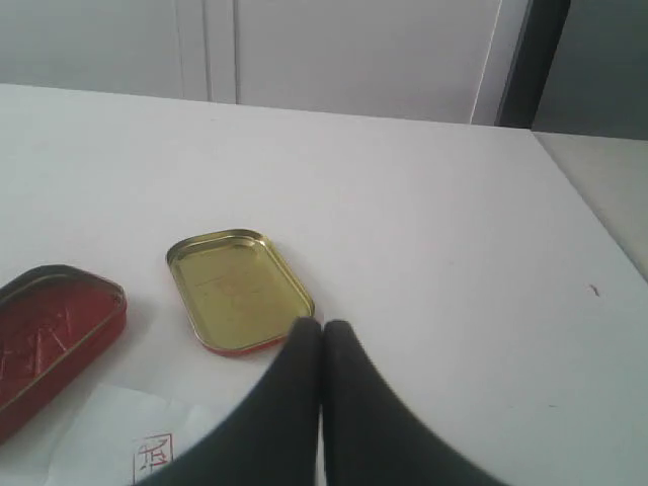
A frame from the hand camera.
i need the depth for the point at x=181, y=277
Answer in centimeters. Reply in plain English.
I'd say 40.8 centimetres.
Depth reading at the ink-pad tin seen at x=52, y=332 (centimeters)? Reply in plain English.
33.5 centimetres.
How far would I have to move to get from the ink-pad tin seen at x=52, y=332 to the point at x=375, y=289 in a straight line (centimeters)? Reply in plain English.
I get 23.7 centimetres.
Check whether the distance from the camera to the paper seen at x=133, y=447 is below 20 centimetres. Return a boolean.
false
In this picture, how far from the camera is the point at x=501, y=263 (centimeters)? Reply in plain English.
I'd say 44.9 centimetres.
